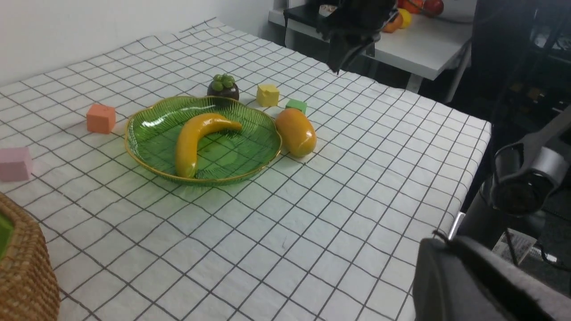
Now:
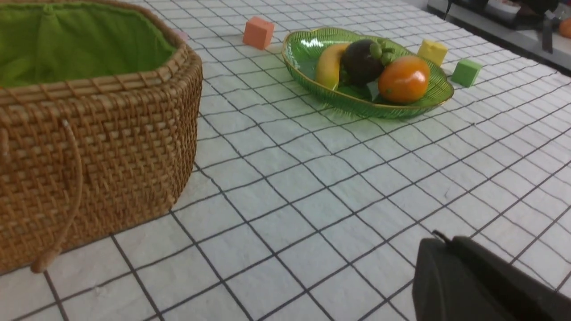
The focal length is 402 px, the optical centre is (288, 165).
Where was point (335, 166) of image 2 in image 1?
[190, 250]
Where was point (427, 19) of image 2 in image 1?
[264, 49]
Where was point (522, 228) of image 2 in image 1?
[341, 258]
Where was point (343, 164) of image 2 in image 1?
[197, 244]
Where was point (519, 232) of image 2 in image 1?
[339, 262]
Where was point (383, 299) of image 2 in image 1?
out of view
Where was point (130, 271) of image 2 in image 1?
out of view
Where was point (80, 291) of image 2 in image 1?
out of view
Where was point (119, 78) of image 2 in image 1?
out of view
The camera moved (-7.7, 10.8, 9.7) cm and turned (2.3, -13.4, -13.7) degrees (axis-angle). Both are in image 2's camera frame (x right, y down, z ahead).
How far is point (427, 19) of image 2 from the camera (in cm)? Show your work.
Match in image 1: (264, 49)
Lens distortion: small
Without the rotation = (264, 49) rotated by (-2.3, 13.4, 13.7) degrees = (384, 73)
Parallax in y = 73 − 19 = 54 px
Pixels from centre = 73 − 165 = -92 px
Depth = (focal length × move down − pixels from centre × move ahead) / parallax = (402 × 10.8 − (-92) × 9.7) / 54 = (4341.6 − (-892.4)) / 54 = 5234 / 54 = 96.9 cm
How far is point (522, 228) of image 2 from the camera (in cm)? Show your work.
Match in image 1: (341, 258)
Lens distortion: small
Without the rotation = (341, 258) rotated by (-2.3, 13.4, 13.7) degrees = (414, 303)
Parallax in x = 414 − 522 = -108 px
Pixels from centre = 414 − 288 = 126 px
Depth = (focal length × move right − pixels from centre × move ahead) / parallax = (402 × (-7.7) − 126 × 9.7) / (-108) = (-3095.4 − 1222.2) / (-108) = -4317.6 / (-108) = 40.0 cm
